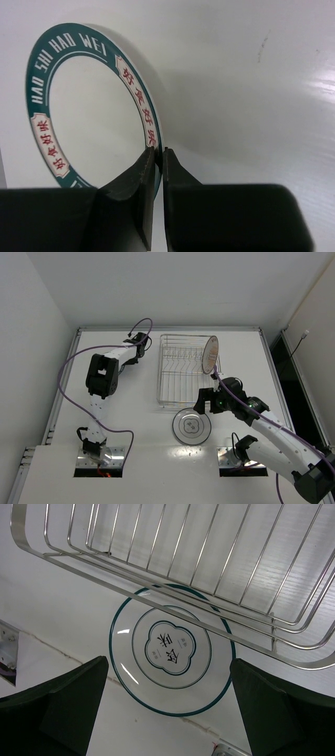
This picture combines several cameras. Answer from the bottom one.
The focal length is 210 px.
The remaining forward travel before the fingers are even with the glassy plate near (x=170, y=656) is 3 in.
